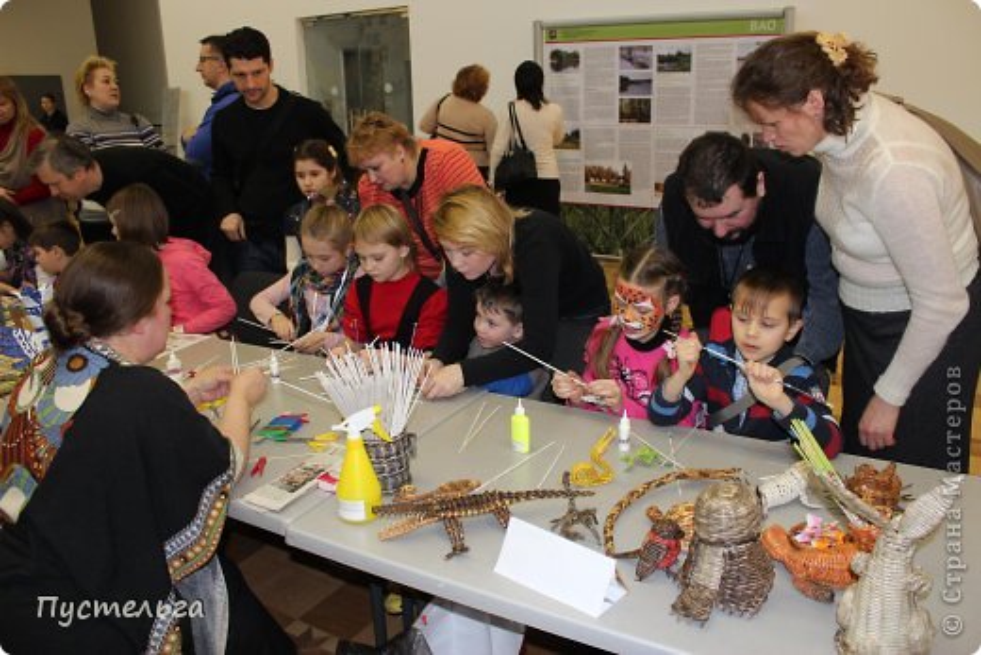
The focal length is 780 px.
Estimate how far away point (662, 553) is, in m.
1.41
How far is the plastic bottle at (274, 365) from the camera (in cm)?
250.8
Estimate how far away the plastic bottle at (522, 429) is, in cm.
191.2
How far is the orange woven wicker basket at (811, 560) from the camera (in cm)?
132.5
